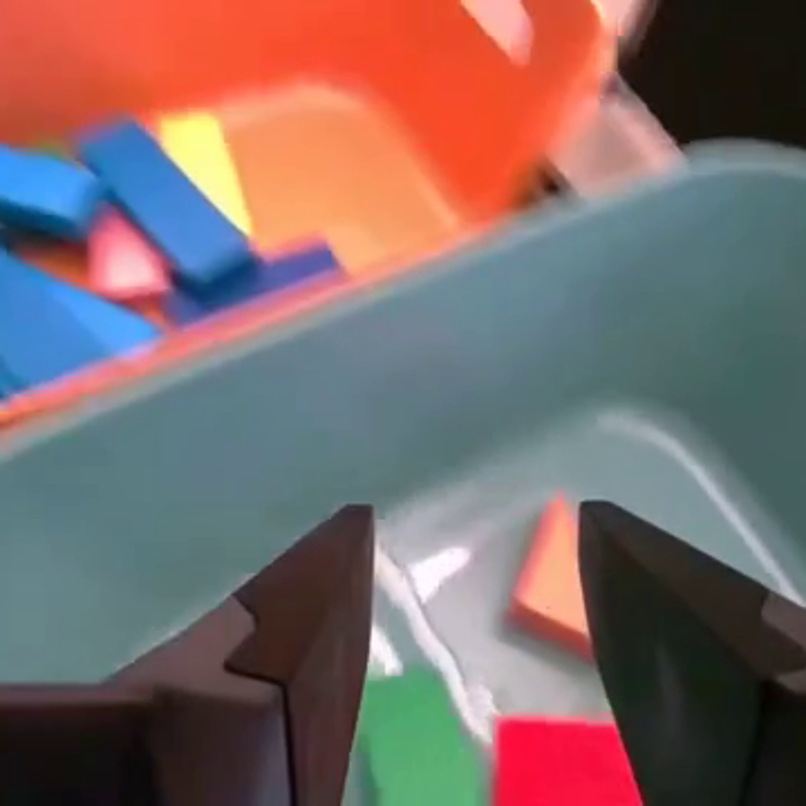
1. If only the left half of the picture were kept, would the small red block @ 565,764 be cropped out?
yes
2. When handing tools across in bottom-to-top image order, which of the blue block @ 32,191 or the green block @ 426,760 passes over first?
the green block
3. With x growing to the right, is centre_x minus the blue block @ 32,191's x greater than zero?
yes
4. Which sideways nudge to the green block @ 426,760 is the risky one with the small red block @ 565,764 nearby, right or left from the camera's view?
right
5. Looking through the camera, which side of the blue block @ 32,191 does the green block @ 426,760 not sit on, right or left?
left
